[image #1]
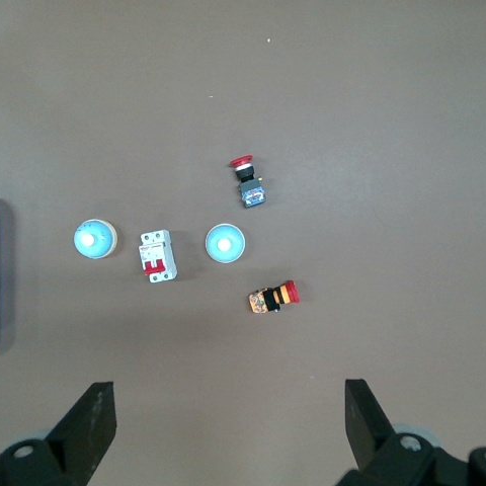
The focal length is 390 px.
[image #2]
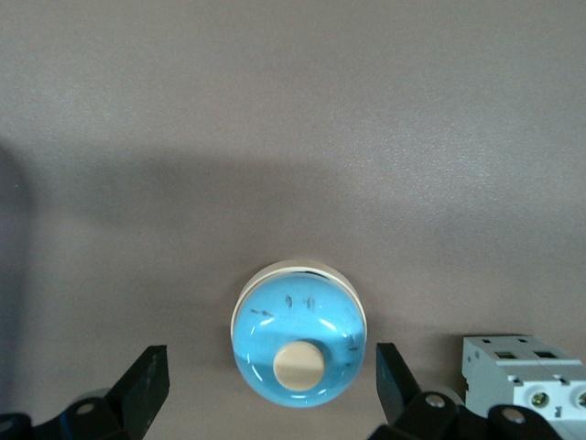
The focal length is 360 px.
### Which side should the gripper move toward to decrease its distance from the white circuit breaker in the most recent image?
right

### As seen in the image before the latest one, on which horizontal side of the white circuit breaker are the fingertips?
right

